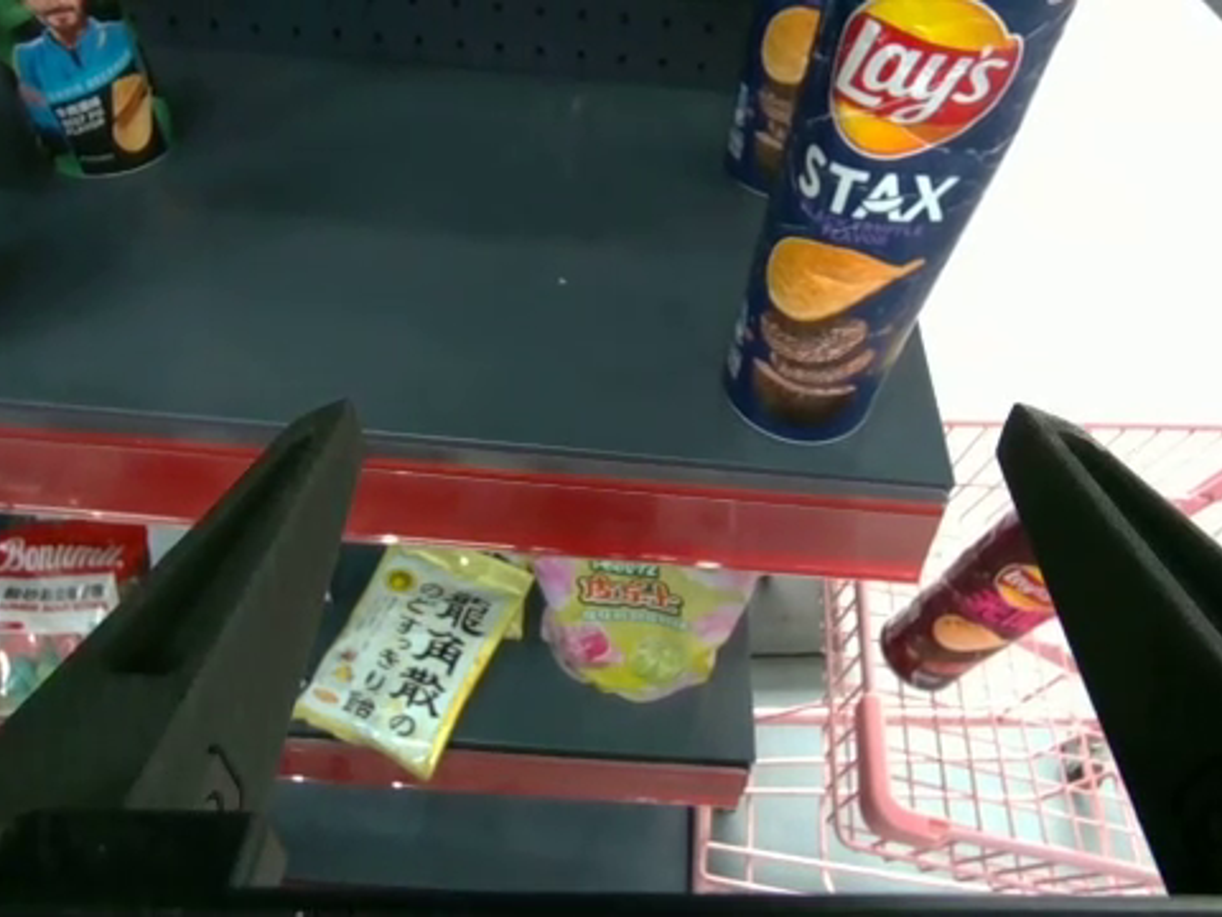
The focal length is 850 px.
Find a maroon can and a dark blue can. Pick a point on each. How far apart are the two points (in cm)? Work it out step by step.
Maroon can: pixel (986, 602), depth ≈ 53.7 cm
Dark blue can: pixel (907, 118), depth ≈ 23.1 cm
Gap across the image ≈ 23.7 cm
Depth gap = 53.7 - 23.1 = 30.6 cm
Straight-line distance = √(gap across the image² + depth gap²) = √(23.7² + 30.6²) = 38.7 cm
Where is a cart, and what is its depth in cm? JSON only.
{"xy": [1009, 747], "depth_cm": 113.5}
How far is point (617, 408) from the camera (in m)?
0.354
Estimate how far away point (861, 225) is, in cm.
26.1
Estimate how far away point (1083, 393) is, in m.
1.637
